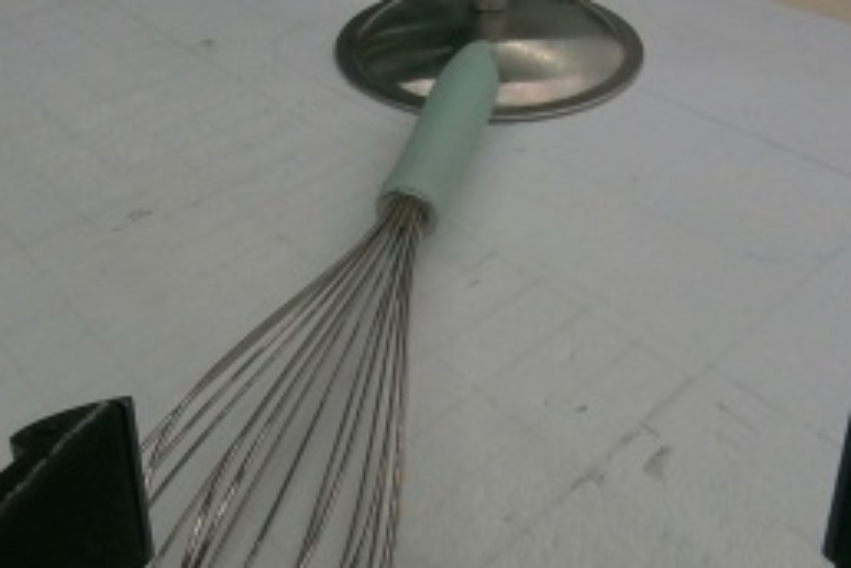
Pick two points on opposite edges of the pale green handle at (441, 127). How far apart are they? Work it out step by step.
Real size ≈ 2.3 cm
Edge pixels: (418, 115), (474, 144)
Size in pixels = sqrt((474 - 418)^2 + (144 - 115)^2) = 63 px
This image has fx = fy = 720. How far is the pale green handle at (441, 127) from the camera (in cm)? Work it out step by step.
Depth = focal length * real size / size in pixels = 720 * 2.3 / 63 = 26.3 cm
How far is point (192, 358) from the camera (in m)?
0.21
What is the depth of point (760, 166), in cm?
27.7
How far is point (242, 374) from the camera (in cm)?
21.0
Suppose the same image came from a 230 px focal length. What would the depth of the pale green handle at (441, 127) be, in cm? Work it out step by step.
Depth = focal length * real size / size in pixels = 230 * 2.3 / 63 = 8.4 cm
